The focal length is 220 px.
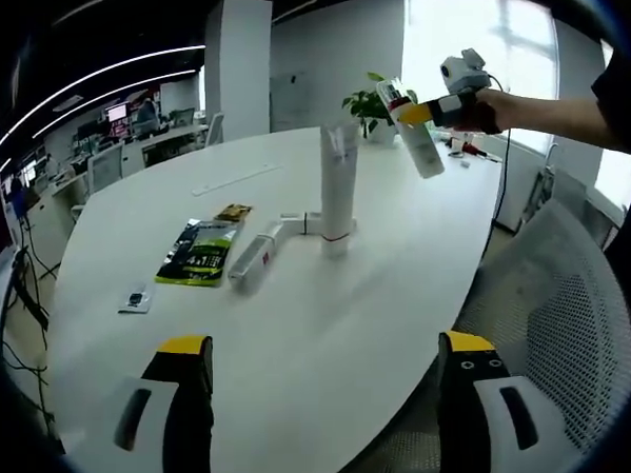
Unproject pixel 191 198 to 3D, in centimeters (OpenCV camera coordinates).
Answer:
(-31.0, -9.3, 48.8)

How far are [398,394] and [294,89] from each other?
3.753 meters

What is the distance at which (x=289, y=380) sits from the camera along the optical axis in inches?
6.90

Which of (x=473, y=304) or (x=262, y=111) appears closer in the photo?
(x=473, y=304)

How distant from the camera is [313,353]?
7.86 inches

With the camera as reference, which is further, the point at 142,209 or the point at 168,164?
the point at 168,164

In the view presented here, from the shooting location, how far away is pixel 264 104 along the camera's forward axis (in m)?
2.682

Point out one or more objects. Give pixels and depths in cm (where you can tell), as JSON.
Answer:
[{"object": "tall white tube", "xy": [337, 198], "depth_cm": 26.4}, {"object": "potted plant", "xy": [367, 106], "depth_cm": 90.4}, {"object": "bench", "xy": [301, 330], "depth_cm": 22.2}, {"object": "smaller white bottle", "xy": [301, 223], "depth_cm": 35.2}, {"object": "white mesh chair", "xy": [575, 319]}, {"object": "small gold packet", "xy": [233, 212], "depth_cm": 42.0}]

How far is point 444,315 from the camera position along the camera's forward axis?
0.225 m

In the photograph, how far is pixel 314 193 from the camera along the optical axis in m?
0.494

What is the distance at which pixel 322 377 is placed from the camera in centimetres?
17.8

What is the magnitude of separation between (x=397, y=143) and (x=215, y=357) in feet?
3.750

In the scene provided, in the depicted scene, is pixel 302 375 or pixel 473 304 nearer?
pixel 302 375

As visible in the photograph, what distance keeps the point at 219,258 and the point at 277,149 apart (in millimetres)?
664

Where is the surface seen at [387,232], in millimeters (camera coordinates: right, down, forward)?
(122, -7, 369)

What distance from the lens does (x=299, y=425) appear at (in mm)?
139

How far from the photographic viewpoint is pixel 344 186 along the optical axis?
0.847ft

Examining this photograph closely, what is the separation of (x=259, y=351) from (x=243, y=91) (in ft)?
10.198
